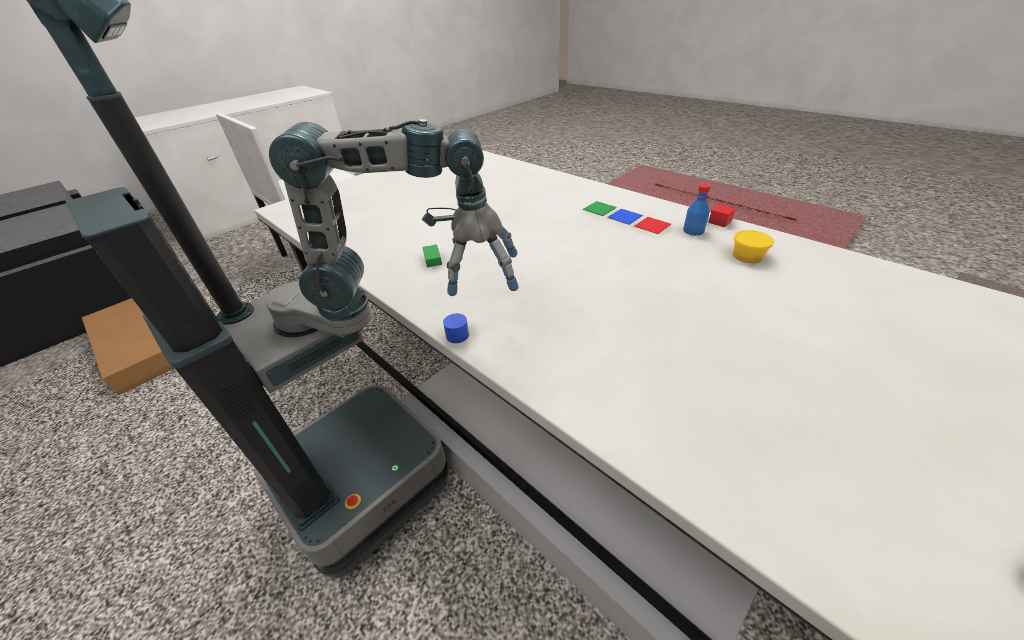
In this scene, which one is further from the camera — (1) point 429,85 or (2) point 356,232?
(1) point 429,85

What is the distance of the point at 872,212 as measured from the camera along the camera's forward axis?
3064mm

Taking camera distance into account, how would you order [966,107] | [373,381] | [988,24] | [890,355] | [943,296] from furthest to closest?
[966,107] > [988,24] > [373,381] > [943,296] > [890,355]

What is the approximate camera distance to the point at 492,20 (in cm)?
538.9

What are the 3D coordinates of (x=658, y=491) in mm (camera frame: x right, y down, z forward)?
(257, 301, 730)

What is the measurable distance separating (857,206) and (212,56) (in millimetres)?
5400

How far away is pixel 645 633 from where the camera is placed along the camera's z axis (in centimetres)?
108.3

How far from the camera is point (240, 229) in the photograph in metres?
3.392

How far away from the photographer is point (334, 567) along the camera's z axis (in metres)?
1.270

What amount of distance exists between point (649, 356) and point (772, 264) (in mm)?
592

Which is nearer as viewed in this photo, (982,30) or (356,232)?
(356,232)

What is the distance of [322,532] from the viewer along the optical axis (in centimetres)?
121.2

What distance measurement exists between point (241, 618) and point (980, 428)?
1918 millimetres

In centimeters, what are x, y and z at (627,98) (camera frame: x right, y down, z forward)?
(171.3, -328.4, 617.6)

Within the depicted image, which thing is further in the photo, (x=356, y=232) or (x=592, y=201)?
(x=592, y=201)

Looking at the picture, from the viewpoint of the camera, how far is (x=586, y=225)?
151.2 cm

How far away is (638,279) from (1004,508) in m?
0.820

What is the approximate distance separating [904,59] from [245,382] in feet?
21.466

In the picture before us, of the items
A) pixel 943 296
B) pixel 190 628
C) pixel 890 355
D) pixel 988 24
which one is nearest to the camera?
pixel 890 355

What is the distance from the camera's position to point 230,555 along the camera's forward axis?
1417 mm

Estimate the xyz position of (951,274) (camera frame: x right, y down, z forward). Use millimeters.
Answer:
(2566, -266, 2431)

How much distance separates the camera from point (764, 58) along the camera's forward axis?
520.8 cm

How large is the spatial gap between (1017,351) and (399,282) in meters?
1.537
